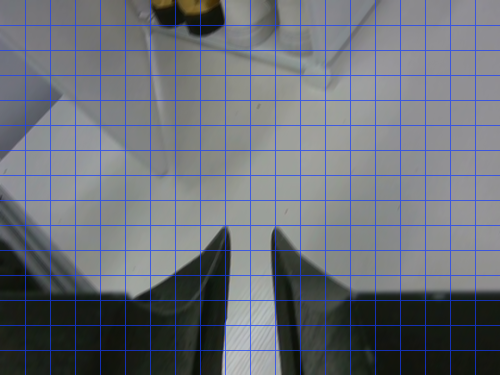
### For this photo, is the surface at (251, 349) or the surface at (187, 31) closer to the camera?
surface at (251, 349)

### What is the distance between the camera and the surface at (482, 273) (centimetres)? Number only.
28

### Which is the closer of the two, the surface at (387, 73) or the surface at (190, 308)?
surface at (190, 308)

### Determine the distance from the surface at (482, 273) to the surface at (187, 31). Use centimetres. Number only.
57

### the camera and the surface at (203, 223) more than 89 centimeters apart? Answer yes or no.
no

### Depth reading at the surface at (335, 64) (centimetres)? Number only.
45

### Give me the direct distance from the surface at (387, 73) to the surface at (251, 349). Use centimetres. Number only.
37

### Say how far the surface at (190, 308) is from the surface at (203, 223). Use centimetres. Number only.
34

